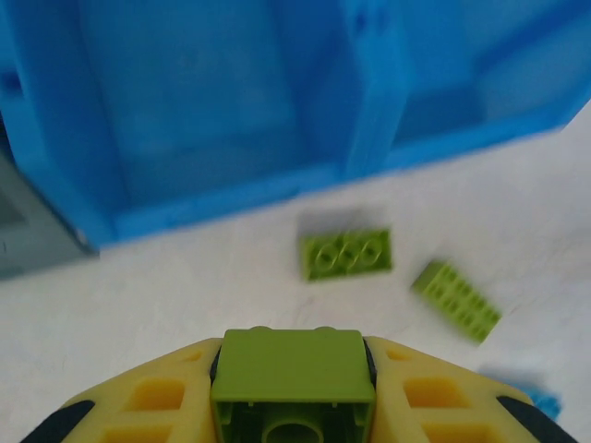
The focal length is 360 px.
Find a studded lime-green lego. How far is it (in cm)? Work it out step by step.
Position in the image: (354, 253)
Edges: (343, 232), (349, 275)
Size in the image = √((349 − 343)² + (275 − 232)²) = 43 px
True size ≈ 3.0 cm
Distance = focal length × true size ÷ size in the image = 360 × 3.0 ÷ 43 = 25.1 cm
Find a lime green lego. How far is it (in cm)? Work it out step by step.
Position in the image: (446, 290)
Edges: (424, 271), (492, 328)
Size in the image = √((492 − 424)² + (328 − 271)²) = 89 px
True size ≈ 6.6 cm
Distance = focal length × true size ÷ size in the image = 360 × 6.6 ÷ 89 = 26.7 cm
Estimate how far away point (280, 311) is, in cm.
26.1
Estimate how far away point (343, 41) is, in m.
0.163
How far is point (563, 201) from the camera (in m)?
0.309
